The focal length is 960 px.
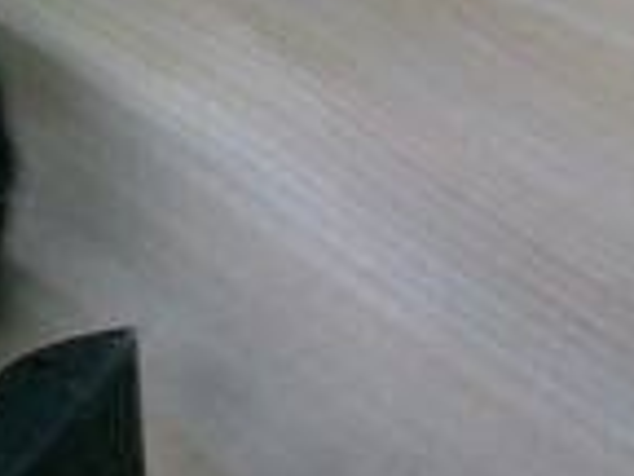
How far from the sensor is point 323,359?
0.12 metres

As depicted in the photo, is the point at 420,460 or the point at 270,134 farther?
the point at 270,134

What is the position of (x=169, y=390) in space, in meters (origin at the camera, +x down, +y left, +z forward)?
(0.019, 0.018, 0.122)

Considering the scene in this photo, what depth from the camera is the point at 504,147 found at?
0.447 ft

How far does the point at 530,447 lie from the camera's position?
11.2cm

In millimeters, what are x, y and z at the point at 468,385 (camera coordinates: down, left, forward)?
(18, -19, 117)

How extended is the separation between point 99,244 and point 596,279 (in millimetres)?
67

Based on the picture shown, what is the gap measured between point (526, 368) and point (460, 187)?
0.03 meters

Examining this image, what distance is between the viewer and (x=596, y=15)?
0.484 feet

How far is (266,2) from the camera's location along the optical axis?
0.16 meters

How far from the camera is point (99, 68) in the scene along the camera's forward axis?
15.2 cm

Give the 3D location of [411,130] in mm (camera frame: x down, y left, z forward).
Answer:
(-15, -14, 140)

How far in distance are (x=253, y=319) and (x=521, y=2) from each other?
2.65 inches

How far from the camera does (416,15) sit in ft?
0.50

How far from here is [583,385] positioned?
0.378ft

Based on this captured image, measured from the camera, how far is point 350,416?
0.12 m

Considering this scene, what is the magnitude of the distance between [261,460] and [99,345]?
33 mm

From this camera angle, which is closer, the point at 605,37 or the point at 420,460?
the point at 420,460

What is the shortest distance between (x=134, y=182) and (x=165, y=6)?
34mm

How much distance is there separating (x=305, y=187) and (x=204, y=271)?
1.9 centimetres

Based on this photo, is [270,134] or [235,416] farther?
[270,134]
